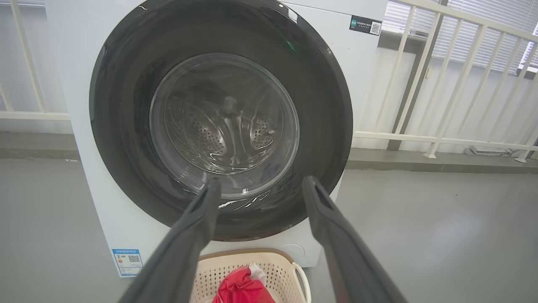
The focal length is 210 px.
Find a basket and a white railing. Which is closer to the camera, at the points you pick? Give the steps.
Basket: pixel (217, 263), depth ≈ 52.4 cm
White railing: pixel (439, 139), depth ≈ 146.1 cm
Compare the depths: 52.4 < 146.1
Closer: basket
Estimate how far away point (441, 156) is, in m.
1.503
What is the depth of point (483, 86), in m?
1.322
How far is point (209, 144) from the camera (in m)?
0.488
